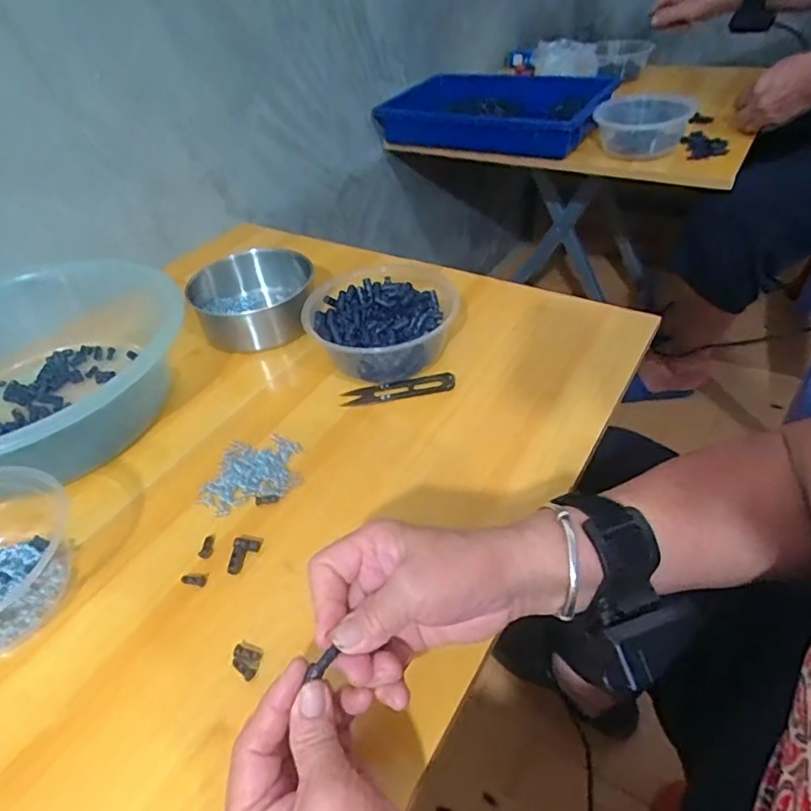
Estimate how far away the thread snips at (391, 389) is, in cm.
50.9
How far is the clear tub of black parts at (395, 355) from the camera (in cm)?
54.2
